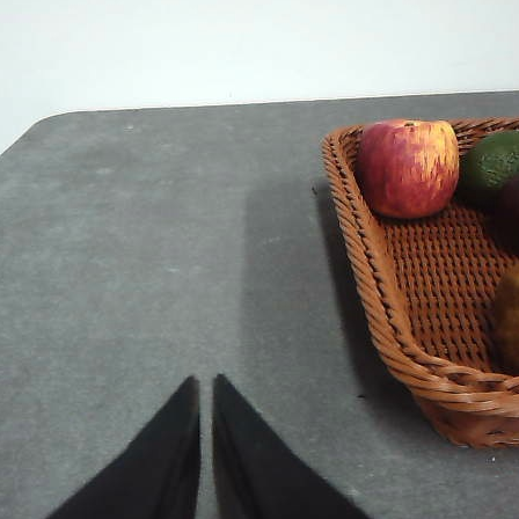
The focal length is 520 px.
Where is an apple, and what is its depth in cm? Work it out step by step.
Position in the image: (408, 156)
Opposite edges: (407, 119), (407, 218)
Span in pixels = 218 - 119 = 99 px
Real span ≈ 6.8 cm
Depth = focal length × real span / span in pixels = 520 × 6.8 / 99 = 35.7 cm
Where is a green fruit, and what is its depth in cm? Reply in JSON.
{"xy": [503, 153], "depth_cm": 36.6}
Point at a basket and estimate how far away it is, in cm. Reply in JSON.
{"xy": [428, 272], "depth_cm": 33.7}
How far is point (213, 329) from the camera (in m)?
0.321
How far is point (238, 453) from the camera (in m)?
0.087
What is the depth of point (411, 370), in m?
0.201
